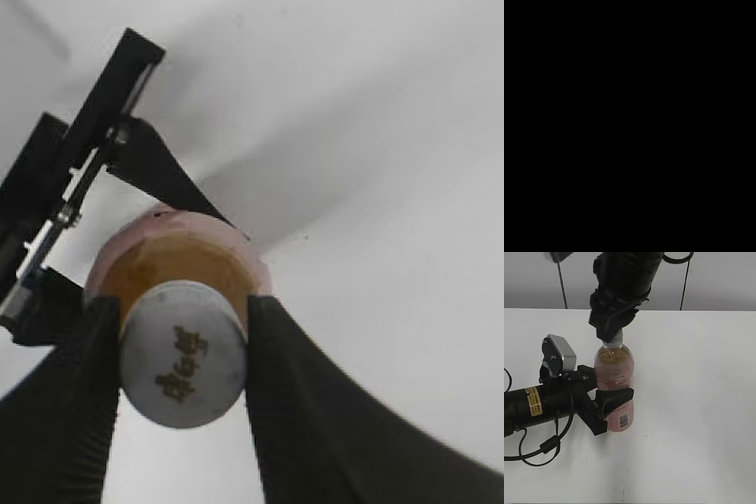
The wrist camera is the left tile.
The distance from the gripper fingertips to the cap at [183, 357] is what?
8 millimetres
